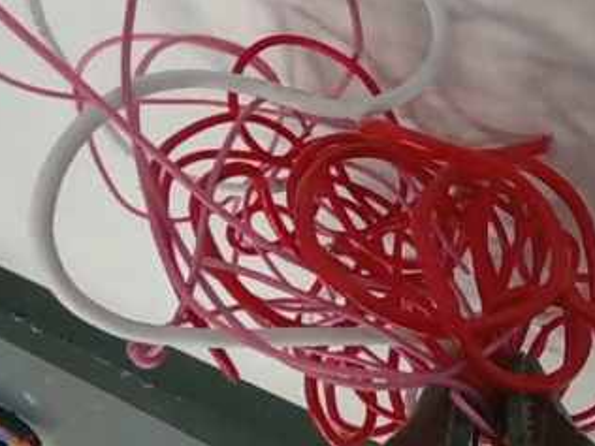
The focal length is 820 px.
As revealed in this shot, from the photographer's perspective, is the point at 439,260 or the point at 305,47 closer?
the point at 439,260

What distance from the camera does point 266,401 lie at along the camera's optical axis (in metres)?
0.374

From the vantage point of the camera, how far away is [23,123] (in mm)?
294

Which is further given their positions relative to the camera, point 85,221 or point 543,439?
point 85,221

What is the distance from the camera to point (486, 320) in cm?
12.3

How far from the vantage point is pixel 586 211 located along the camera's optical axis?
143mm

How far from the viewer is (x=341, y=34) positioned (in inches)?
6.35

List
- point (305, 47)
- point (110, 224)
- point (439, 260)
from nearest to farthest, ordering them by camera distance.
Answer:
point (439, 260) → point (305, 47) → point (110, 224)

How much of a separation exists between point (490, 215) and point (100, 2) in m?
0.116

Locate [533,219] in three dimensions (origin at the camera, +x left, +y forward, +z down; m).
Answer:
(-0.039, 0.131, -0.001)

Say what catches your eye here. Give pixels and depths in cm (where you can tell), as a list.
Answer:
- bright red coil [454, 241]: 13.6 cm
- white cable [170, 79]

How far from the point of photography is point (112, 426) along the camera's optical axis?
2.158 ft

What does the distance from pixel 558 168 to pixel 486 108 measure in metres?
0.018

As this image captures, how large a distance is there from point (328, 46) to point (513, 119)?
3.9 cm

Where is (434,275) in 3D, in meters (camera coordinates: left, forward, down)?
(-0.021, 0.124, 0.008)

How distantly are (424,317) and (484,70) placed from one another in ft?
0.153

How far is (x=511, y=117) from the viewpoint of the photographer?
0.147 metres

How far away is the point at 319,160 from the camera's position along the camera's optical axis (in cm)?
14.7
